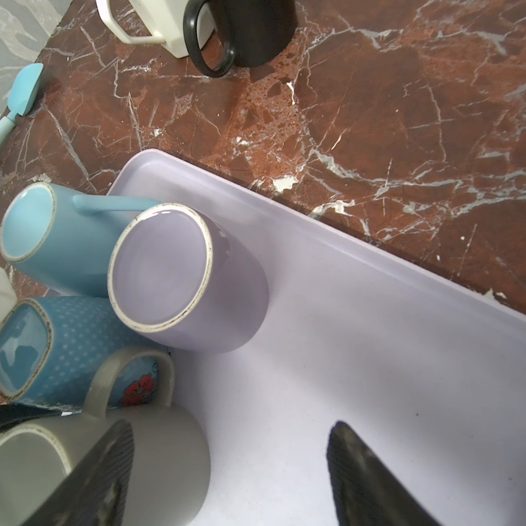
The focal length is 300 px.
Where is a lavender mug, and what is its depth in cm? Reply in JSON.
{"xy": [162, 268], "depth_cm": 17.3}
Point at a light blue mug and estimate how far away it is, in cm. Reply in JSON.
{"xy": [30, 228], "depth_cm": 20.4}
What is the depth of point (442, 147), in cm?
21.4
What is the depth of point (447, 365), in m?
0.175
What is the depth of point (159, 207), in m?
0.184
